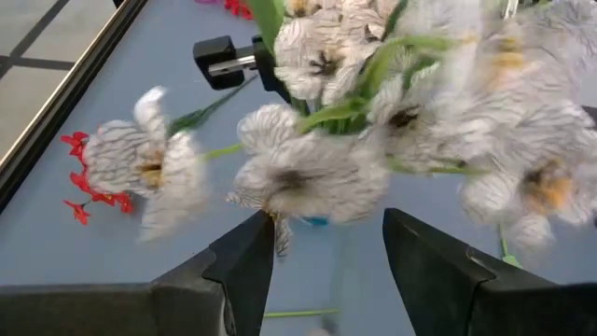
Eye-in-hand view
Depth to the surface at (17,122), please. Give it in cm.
Around 150.8 centimeters
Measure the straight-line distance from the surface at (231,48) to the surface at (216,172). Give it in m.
Around 0.178 meters
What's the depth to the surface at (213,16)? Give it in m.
Around 0.576 meters
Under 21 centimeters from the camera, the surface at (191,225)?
No
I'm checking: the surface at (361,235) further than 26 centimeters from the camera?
Yes
